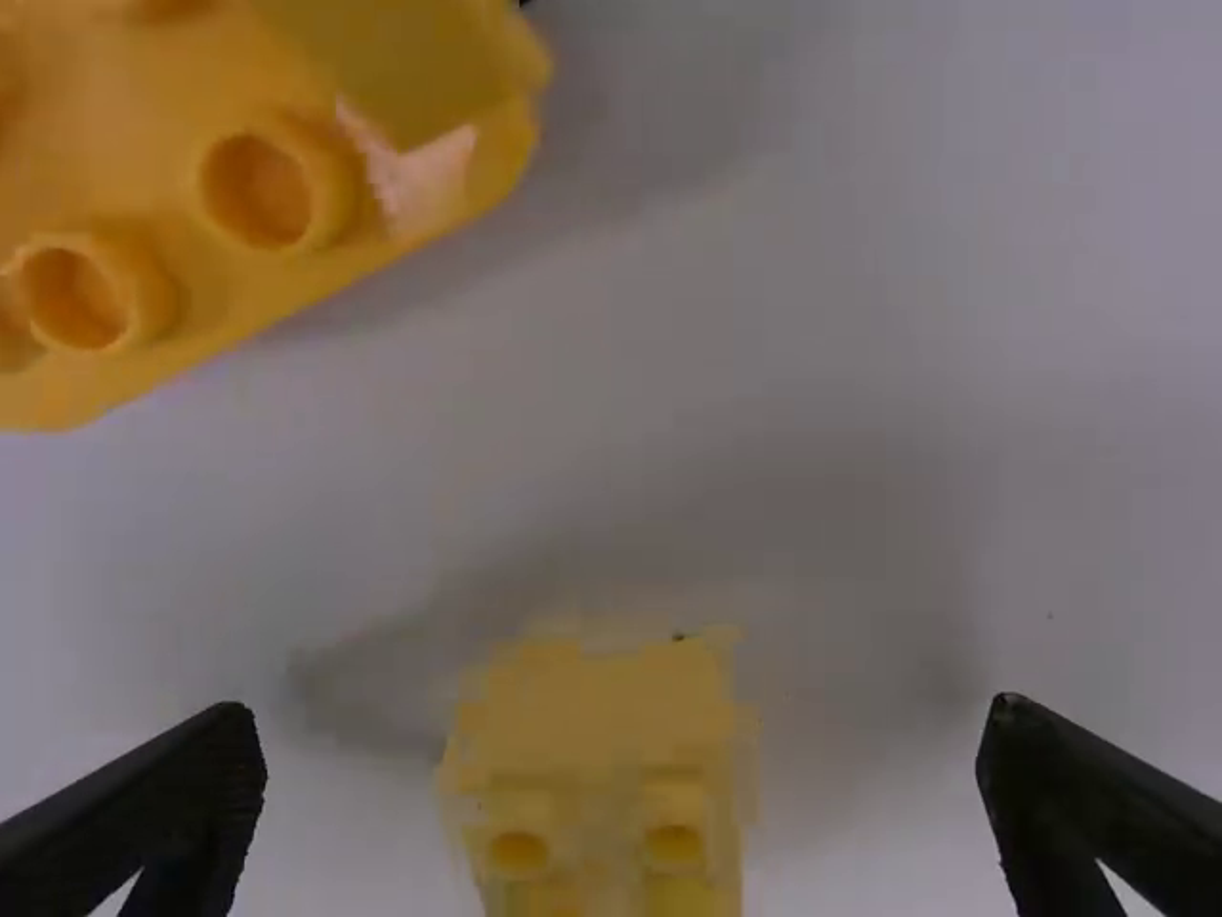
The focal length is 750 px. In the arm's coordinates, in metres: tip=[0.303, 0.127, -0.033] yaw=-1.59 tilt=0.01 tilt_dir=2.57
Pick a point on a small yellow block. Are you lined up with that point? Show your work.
Small yellow block: pixel (602, 755)
Going straight down, the gripper lands at: (618, 742)
Gap right in the picture ≈ -0.002 m
Gap up in the picture ≈ 0.013 m
Picture right, in the arm's axes = (cos(yaw), sin(yaw)) = (cos(-1.59), sin(-1.59)) = (-0.019, -1.000)
Picture up, in the arm's axes = (-sin(yaw), cos(yaw)) = (1.000, -0.019)
Move = gap right × picture right + gap up × picture up = -0.002 × (-0.019, -1.000) + 0.013 × (1.000, -0.019) = (0.013, 0.002) m
Target = tip + move = (0.303, 0.127) + (0.013, 0.002) = (0.316, 0.129) m
Length of the move = √(0.013² + 0.002²) = 0.013 m
Lined up (within 0.02 m)? 0.013 < 0.02, so yes
